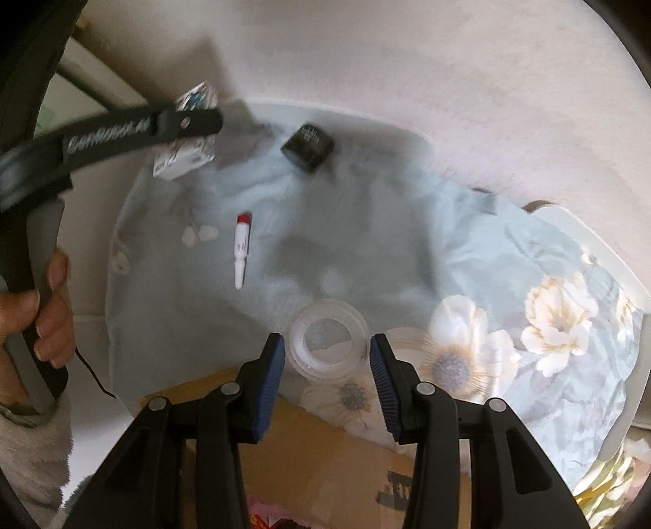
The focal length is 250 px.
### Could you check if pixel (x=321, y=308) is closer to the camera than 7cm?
Nope.

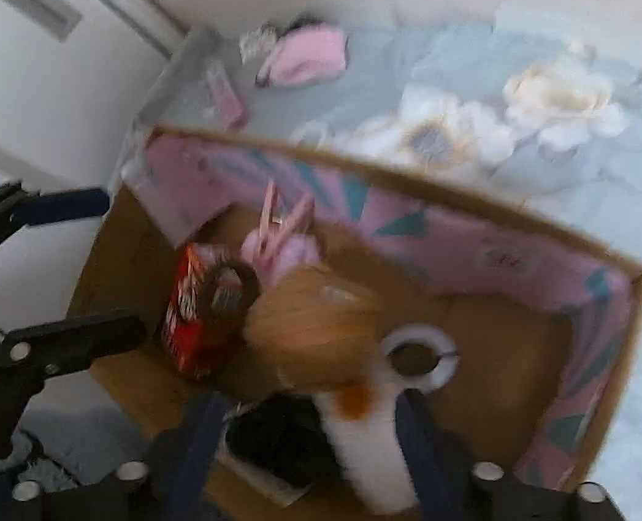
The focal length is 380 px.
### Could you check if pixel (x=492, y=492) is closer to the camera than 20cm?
Yep.

